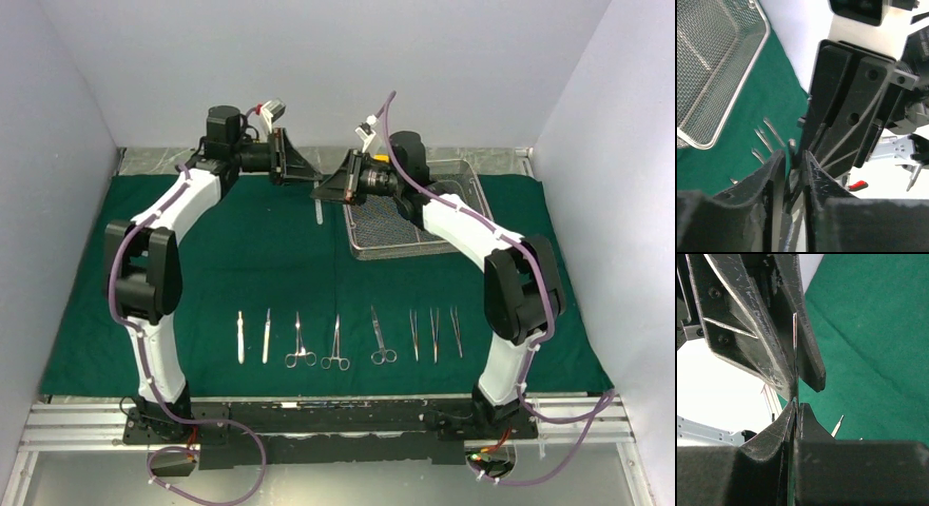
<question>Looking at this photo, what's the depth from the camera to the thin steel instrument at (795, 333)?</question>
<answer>I'd estimate 4.8 inches.</answer>
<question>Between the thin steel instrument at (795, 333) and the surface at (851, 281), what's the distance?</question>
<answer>Straight line: 17.1 inches.</answer>
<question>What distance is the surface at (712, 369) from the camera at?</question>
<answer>The surface at (712, 369) sits about 29.5 inches away.</answer>
